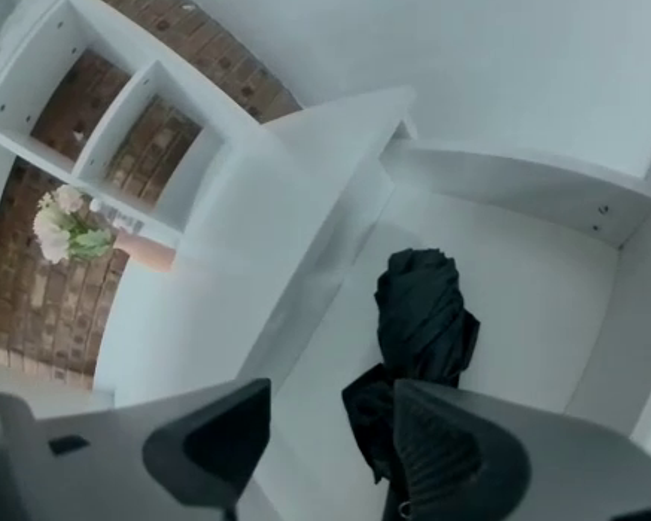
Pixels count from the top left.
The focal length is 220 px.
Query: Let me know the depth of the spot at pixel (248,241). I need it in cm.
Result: 25.5 cm
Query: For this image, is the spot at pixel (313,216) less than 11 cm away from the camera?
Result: No
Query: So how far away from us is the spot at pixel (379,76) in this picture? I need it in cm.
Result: 45.3 cm
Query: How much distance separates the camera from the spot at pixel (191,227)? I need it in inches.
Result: 16.1 in
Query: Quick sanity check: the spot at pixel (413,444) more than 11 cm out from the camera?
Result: No
